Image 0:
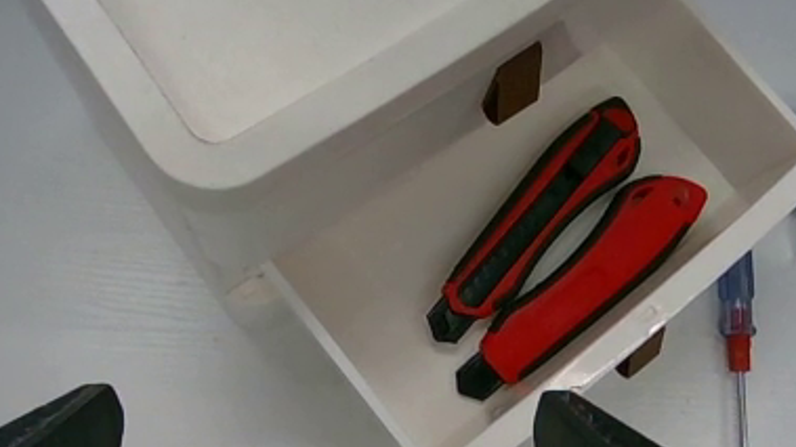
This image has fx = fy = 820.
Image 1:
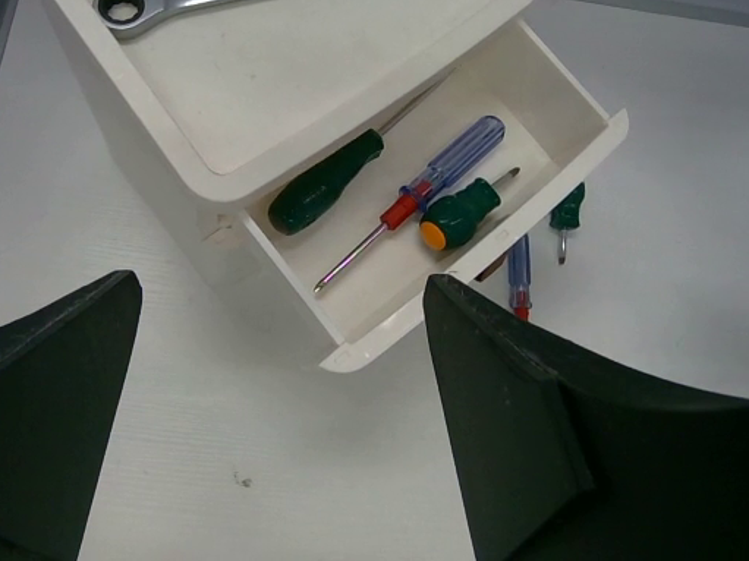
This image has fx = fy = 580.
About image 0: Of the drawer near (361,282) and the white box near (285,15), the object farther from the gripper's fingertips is the drawer.
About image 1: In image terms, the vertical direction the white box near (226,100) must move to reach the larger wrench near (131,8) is up.
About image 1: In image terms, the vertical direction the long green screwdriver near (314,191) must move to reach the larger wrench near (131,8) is up.
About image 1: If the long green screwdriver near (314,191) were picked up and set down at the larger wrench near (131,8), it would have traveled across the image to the left.
